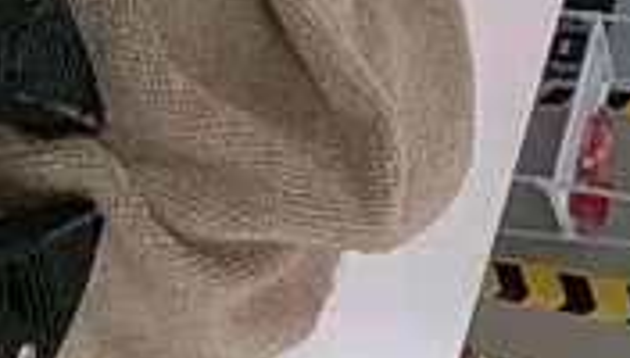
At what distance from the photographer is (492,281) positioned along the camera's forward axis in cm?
222.3

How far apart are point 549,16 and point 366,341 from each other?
12.93 inches

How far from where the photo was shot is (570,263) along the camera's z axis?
2114 mm

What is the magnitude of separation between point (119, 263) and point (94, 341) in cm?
2.3

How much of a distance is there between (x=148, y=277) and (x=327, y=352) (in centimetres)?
16.5

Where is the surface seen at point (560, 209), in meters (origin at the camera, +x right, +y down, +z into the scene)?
(0.633, 0.078, 1.969)

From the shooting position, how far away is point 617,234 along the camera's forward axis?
81.83 inches

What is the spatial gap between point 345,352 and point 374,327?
0.028 meters

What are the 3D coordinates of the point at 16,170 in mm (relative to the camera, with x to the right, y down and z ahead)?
(-67, -2, 179)

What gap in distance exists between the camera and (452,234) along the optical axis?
1.541 ft

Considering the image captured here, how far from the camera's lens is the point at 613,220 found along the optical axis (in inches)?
83.26

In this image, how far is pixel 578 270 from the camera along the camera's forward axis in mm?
2096

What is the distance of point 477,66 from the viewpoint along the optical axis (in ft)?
1.564

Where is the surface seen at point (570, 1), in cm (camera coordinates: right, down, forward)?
(88.0, -61.0, 260.5)

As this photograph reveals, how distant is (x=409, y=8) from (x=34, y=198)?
16.0cm

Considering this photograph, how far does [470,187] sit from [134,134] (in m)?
0.317

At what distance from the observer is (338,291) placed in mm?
355

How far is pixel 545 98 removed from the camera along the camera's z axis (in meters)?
2.436
